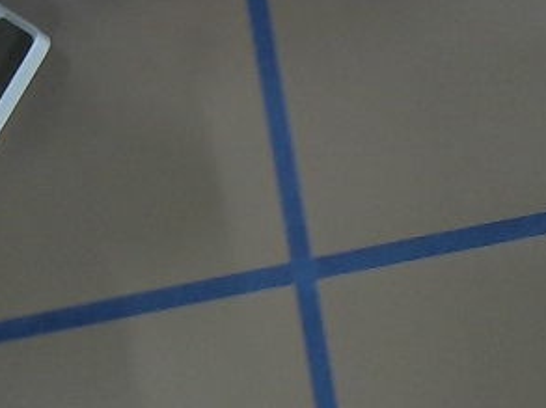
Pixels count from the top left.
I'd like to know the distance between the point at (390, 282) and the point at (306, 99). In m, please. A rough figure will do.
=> Approximately 0.09 metres.
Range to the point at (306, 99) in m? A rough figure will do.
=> 0.39 metres, roughly.
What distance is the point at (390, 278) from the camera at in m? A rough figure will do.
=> That's 0.39 metres.
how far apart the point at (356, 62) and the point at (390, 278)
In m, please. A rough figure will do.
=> Just about 0.10 metres.
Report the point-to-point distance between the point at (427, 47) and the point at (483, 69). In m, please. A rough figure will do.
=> It's about 0.03 metres.
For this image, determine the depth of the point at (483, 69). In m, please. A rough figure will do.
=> 0.39 metres from the camera.
